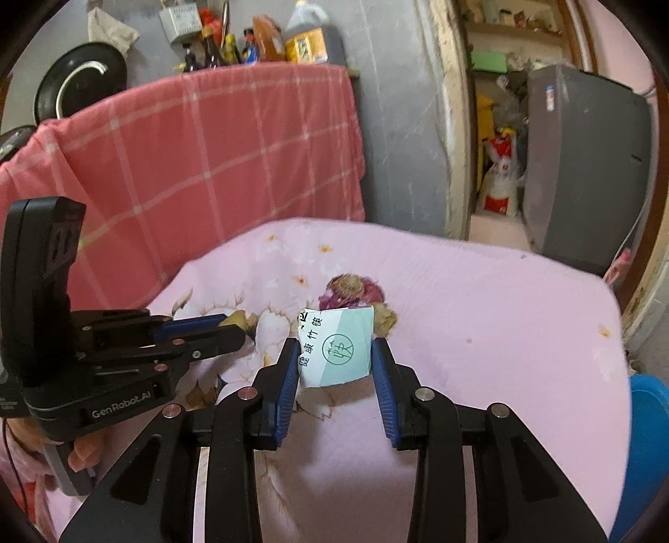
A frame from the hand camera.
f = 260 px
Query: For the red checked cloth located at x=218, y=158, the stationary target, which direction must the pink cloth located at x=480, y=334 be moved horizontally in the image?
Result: left
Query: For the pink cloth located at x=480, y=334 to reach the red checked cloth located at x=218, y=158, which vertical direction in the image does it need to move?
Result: up
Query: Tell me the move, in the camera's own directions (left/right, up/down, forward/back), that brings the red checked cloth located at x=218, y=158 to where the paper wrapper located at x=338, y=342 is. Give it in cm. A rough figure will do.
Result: right by 15 / down by 19 / back by 18
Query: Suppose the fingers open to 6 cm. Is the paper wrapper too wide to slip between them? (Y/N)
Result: N
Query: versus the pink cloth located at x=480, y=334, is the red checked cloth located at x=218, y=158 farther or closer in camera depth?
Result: farther
